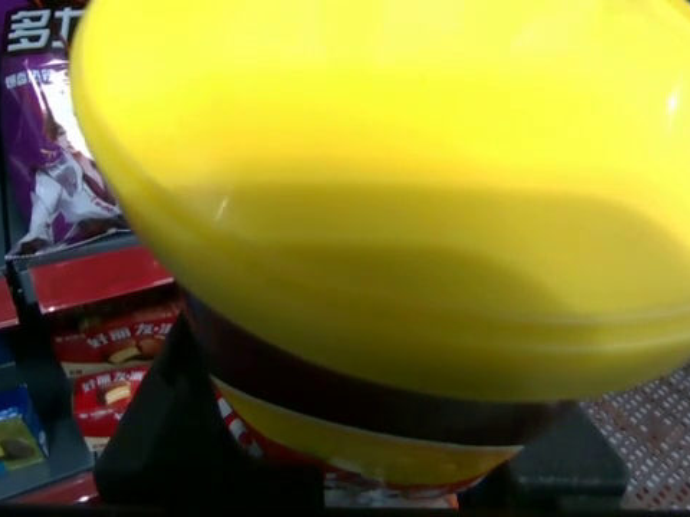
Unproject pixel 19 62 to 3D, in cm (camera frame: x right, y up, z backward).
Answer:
(-24.0, 14.5, -32.6)

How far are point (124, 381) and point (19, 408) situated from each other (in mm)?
126

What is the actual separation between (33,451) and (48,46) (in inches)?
21.36

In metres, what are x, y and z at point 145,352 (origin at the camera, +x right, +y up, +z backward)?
(-0.323, -0.153, -0.741)

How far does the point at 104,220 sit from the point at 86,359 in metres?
0.433

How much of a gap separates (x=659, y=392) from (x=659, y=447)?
7.8 centimetres

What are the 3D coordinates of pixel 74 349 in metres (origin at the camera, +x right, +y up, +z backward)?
(-0.409, -0.138, -0.679)

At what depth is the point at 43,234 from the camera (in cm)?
35.3

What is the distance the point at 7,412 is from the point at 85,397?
8.9 cm

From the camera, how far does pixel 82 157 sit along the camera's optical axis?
0.345 metres

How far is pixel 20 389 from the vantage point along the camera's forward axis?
22.20 inches

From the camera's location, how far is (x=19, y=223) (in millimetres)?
390

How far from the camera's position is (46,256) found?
0.362 metres

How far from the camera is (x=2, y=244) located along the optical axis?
371 mm

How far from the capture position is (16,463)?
60.5 centimetres

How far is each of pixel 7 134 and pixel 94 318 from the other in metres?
0.380

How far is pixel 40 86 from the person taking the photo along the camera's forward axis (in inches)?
12.96

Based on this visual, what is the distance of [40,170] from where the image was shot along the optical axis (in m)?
0.339
